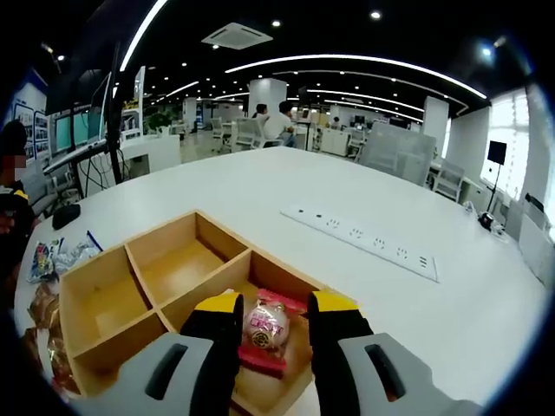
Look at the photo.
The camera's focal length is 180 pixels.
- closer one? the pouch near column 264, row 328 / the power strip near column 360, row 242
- The nearer to the camera, of the pouch near column 264, row 328 and the power strip near column 360, row 242, is the pouch.
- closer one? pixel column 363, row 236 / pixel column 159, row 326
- The nearer to the camera, of pixel column 363, row 236 and pixel column 159, row 326, is pixel column 159, row 326.
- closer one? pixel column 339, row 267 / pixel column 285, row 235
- The nearer to the camera, of pixel column 339, row 267 and pixel column 285, row 235, is pixel column 339, row 267.
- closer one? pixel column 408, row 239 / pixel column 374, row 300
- The nearer to the camera, of pixel column 408, row 239 and pixel column 374, row 300, is pixel column 374, row 300.
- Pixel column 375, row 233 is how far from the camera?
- From where the picture was taken, pixel column 375, row 233 is about 11.0in away.
